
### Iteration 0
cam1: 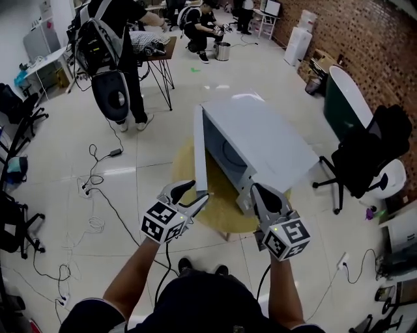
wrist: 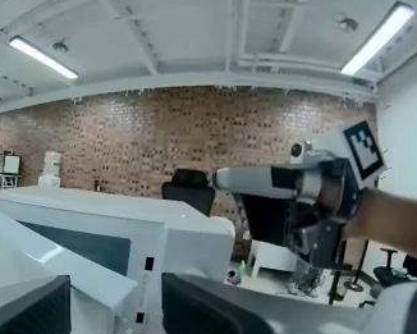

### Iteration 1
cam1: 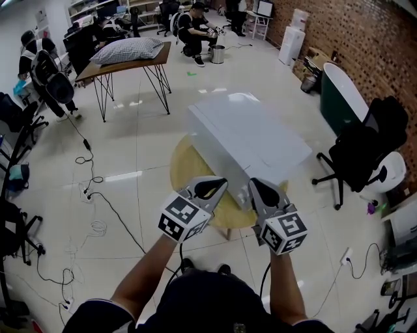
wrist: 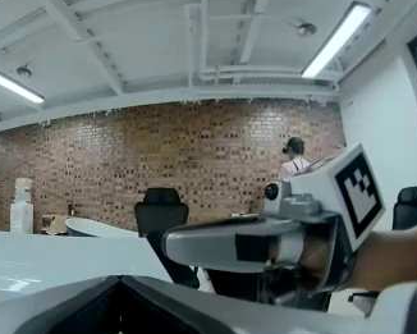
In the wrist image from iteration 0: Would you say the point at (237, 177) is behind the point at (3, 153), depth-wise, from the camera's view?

No

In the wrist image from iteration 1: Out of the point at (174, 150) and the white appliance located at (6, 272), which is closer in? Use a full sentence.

Checking the point at (174, 150) against the white appliance located at (6, 272), the one with less depth is the white appliance located at (6, 272).

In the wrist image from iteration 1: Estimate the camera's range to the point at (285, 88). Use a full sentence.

Seen from the camera, the point at (285, 88) lies at a depth of 304 centimetres.

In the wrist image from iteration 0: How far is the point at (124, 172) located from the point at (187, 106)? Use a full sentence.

As the crow flies, the point at (124, 172) to the point at (187, 106) is 140 centimetres.

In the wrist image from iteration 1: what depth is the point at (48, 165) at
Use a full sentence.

Seen from the camera, the point at (48, 165) lies at a depth of 254 centimetres.

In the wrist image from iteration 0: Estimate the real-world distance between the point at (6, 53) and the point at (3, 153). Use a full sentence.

Measured in 3D, the distance from the point at (6, 53) to the point at (3, 153) is 252 centimetres.

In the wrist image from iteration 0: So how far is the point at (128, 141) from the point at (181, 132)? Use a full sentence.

Going straight from the point at (128, 141) to the point at (181, 132) covers 85 centimetres.

